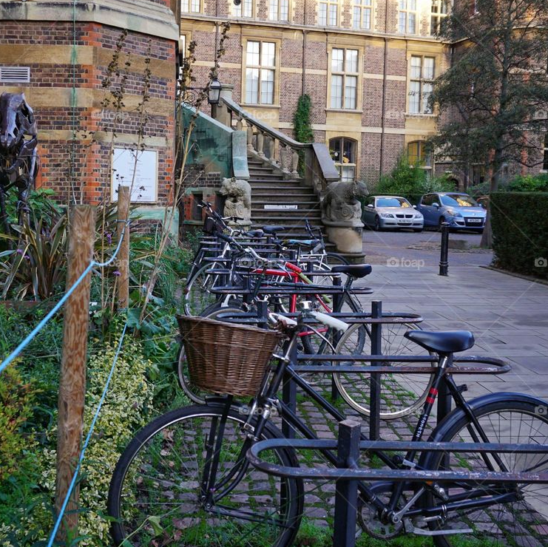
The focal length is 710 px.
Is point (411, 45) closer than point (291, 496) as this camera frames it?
No

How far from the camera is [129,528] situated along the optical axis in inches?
124

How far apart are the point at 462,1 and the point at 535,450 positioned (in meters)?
21.1

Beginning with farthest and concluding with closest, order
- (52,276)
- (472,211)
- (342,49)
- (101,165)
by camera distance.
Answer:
(342,49) > (472,211) > (101,165) > (52,276)

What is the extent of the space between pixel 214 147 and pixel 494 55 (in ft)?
31.4

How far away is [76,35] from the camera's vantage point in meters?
10.6

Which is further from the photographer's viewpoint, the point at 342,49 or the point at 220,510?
the point at 342,49

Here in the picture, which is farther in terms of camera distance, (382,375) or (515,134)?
(515,134)

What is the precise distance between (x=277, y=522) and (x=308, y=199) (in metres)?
14.6

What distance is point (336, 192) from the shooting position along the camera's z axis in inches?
617

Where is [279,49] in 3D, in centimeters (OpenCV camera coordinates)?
(27, -1022, 3198)

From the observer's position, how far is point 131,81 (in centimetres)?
1125

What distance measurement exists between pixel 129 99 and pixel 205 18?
824 inches

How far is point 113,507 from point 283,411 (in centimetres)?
83

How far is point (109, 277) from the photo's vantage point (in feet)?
18.3

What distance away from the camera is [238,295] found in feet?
21.9

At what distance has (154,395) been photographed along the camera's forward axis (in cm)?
490

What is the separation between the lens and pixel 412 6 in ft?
111

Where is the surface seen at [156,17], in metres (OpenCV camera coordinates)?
(-1.94, -4.22, 11.47)

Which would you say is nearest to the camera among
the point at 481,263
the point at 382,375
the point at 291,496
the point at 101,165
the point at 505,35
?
the point at 291,496

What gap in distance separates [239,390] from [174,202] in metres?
2.84

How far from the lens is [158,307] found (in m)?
5.97

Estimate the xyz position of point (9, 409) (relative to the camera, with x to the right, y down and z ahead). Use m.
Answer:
(-1.07, 0.55, 2.86)
